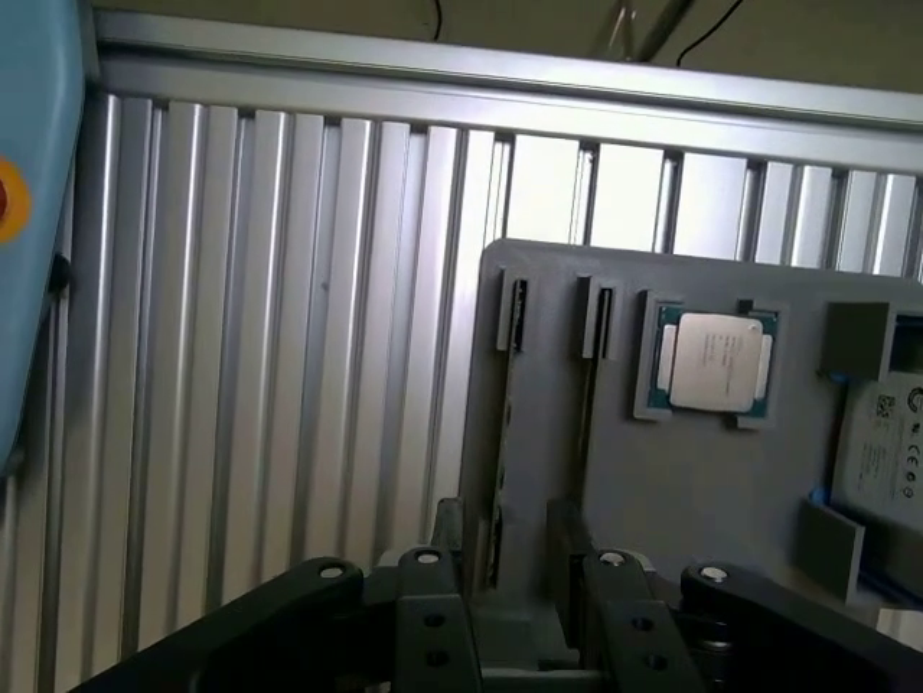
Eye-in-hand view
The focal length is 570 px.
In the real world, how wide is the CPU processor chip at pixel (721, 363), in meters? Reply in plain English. Probably around 0.052 metres.
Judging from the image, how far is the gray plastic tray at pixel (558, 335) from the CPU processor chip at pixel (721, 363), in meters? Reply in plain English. My estimate is 0.072 metres.
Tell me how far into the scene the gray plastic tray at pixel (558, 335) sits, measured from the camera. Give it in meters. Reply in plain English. Around 0.261 metres.
